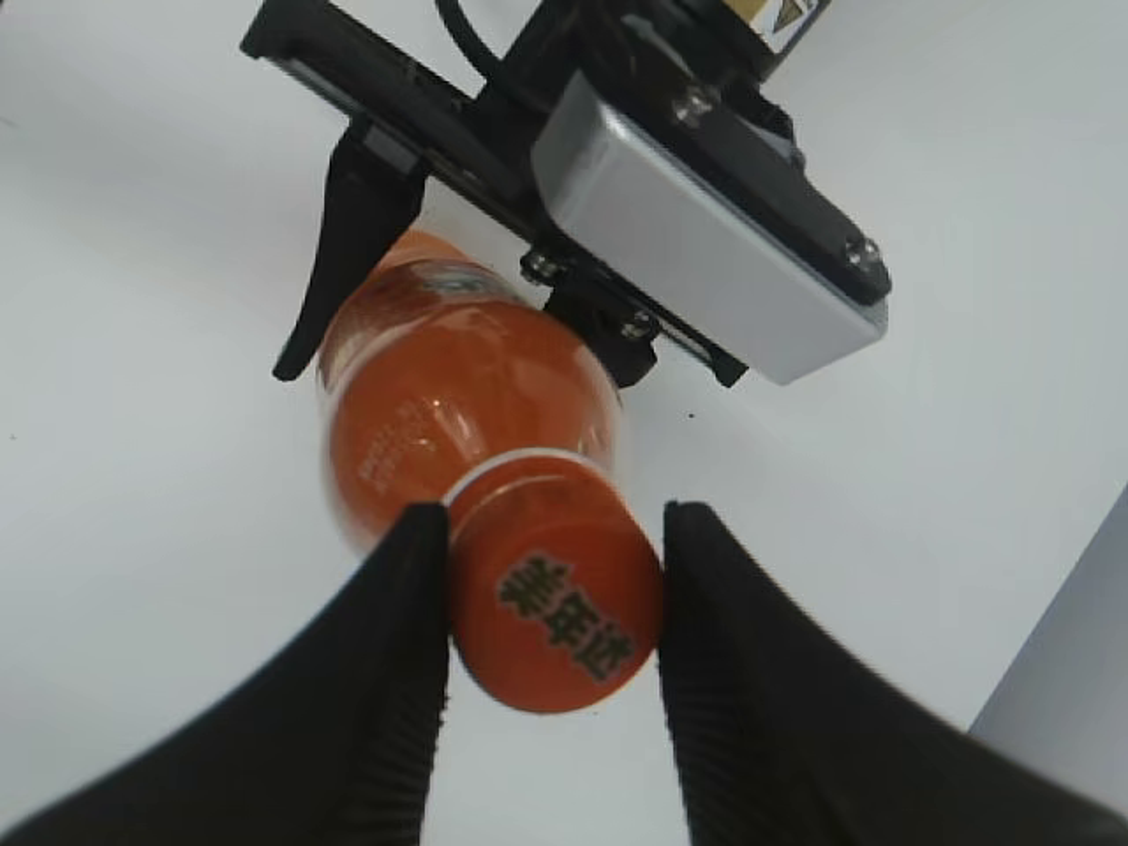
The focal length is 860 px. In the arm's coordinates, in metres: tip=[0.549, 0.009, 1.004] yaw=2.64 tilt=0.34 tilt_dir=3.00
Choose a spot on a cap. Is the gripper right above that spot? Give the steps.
Cap: at (556, 601)
Spot straight below the gripper: (560, 573)
Error right in the image ≈ -0.005 m
Error up in the image ≈ 0.002 m
Image right, in the arm's axes = (cos(yaw), sin(yaw)) = (cos(2.64), sin(2.64)) = (-0.877, 0.481)
Image up, in the arm's axes = (-sin(yaw), cos(yaw)) = (-0.481, -0.877)
Move = error right × image right + error up × image up = -0.005 × (-0.877, 0.481) + 0.002 × (-0.481, -0.877) = (0.003, -0.004) m
New position = tip + move = (0.549, 0.009) + (0.003, -0.004) = (0.552, 0.005) m
Length of the move = √(0.003² + (-0.004)²) = 0.005 m
Lined up (within 0.02 m)? 0.005 < 0.02, so yes
